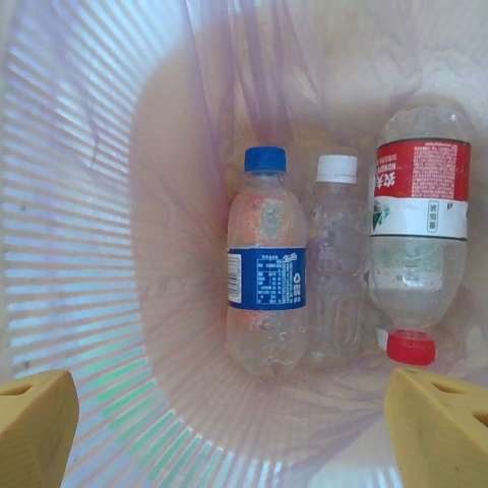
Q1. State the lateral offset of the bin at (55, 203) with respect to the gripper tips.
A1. For the bin at (55, 203): 6.5 centimetres left.

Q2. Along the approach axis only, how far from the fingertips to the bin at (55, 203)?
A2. 7.1 centimetres more.

